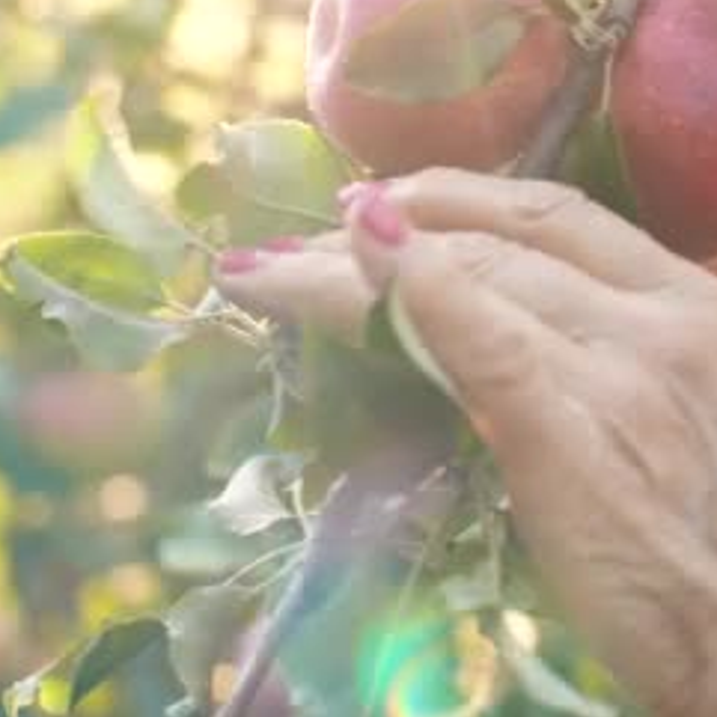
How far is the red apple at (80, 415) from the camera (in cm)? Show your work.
Opposite edges: (20, 415), (158, 415)
Real size ~ 6.8 cm
Apparent size = 158 - 20 = 138 px
Focal length ~ 4260 px
Distance from the camera = focal length * real size / apparent size = 4260 * 6.8 / 138 = 209.9 cm
